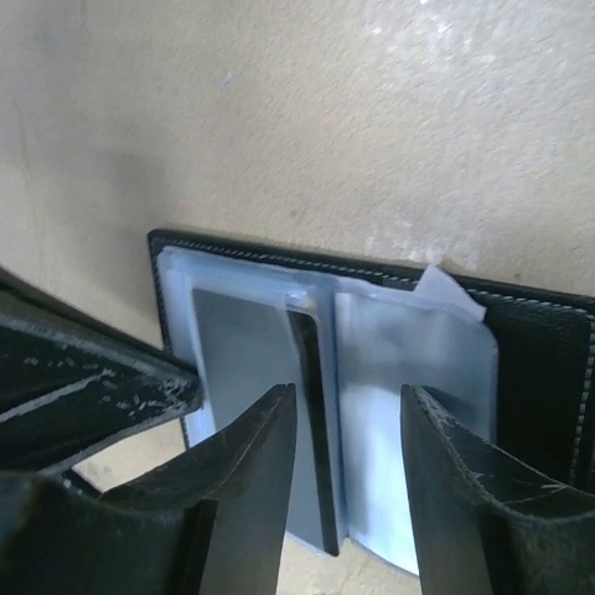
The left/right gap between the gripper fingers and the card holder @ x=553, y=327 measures 0.048 m right.
